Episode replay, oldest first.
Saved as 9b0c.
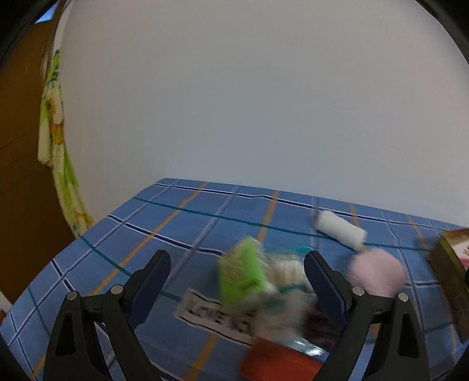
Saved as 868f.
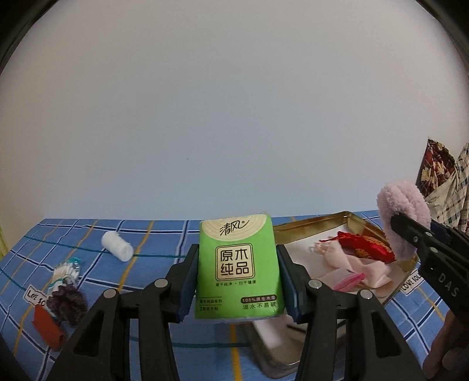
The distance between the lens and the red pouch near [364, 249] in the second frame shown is 8.5 inches.
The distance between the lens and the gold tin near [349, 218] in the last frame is 12.6 inches.
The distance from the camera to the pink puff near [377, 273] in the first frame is 5.3 inches.
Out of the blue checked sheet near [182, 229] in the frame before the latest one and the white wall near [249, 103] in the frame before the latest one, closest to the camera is the blue checked sheet.
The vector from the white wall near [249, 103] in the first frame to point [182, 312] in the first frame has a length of 13.6 inches.
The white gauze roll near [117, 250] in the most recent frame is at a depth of 9.5 inches.
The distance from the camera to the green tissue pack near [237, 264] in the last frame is 3.6 inches.
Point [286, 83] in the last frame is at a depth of 12.3 inches.
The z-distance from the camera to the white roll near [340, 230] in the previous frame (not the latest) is 8.6 inches.
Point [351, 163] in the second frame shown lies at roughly 15.1 inches from the camera.
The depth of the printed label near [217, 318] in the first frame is 5.5 inches.
